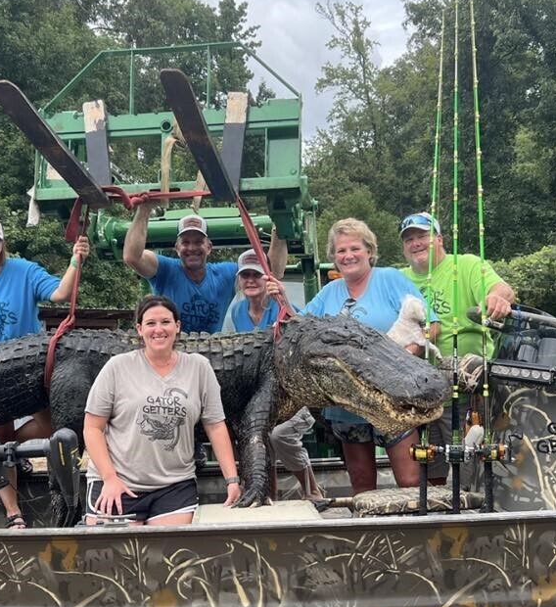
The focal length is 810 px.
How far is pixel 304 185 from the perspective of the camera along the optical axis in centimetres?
430

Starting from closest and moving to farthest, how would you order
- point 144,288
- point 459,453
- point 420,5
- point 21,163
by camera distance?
point 459,453
point 144,288
point 21,163
point 420,5

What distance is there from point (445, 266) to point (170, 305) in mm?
1313

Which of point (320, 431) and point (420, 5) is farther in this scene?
point (420, 5)

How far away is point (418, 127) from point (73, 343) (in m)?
26.4

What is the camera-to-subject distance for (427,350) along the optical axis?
317 centimetres

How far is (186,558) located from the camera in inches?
75.9

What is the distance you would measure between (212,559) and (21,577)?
49cm

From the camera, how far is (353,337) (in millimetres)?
2976

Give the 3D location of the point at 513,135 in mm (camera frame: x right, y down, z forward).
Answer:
(7195, -5115, 24909)

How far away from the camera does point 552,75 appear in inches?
910

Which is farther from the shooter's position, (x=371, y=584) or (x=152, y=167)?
(x=152, y=167)

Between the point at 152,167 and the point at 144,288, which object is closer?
the point at 144,288

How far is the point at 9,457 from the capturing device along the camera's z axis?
2.09 metres

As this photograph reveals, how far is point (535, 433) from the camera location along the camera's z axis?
8.67ft

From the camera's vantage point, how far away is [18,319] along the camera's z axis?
3611 millimetres

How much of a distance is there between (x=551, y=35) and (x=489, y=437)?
76.6 feet

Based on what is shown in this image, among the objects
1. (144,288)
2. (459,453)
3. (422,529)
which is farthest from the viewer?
(144,288)

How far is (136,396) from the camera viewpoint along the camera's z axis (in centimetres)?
256

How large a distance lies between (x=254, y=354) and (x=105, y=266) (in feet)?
36.5

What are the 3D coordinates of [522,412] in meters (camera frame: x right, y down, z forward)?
(0.81, 0.36, 2.66)

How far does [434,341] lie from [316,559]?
1.52m

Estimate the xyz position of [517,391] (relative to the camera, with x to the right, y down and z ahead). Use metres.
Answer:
(0.80, 0.29, 2.68)
